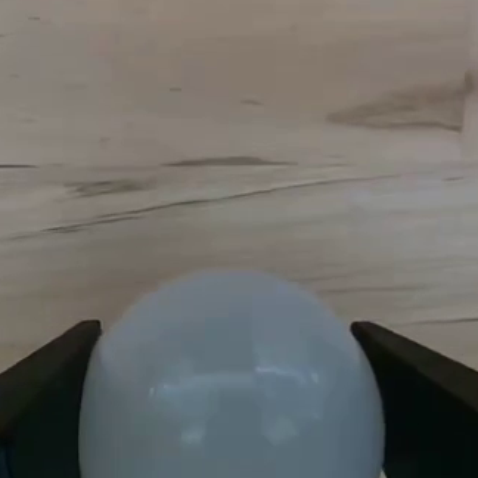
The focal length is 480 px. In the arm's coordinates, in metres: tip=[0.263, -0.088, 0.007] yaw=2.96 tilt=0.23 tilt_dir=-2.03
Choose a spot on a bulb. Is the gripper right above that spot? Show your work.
Bulb: at (229, 385)
Where the gripper would land: (230, 335)
Gap right in the image ~ -0.005 m
Gap up in the image ~ 0.002 m
Image right, in the arm's axes = (cos(yaw), sin(yaw)) = (cos(2.96), sin(2.96)) = (-0.984, 0.181)
Image up, in the arm's axes = (-sin(yaw), cos(yaw)) = (-0.181, -0.984)
Move = gap right * image right + gap up * image up = -0.005 * (-0.984, 0.181) + 0.002 * (-0.181, -0.984) = (0.005, -0.003) m
Target = tip + move = (0.263, -0.088) + (0.005, -0.003) = (0.268, -0.091) m
Distance to move = sqrt(0.005**2 + (-0.003)**2) = 0.006 m
Lined up (within 0.02 m)? 0.006 < 0.02, so yes
